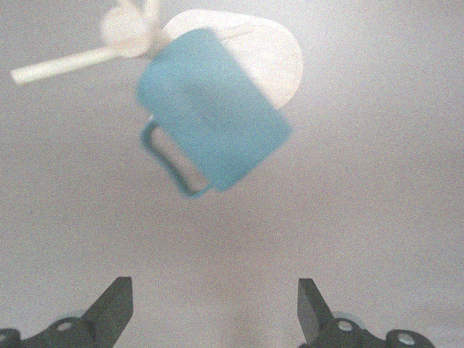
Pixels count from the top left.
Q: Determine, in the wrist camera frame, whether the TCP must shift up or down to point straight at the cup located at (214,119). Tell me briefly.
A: Up, in its own frame.
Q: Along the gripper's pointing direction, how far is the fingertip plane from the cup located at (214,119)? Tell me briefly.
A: Around 4 cm forward.
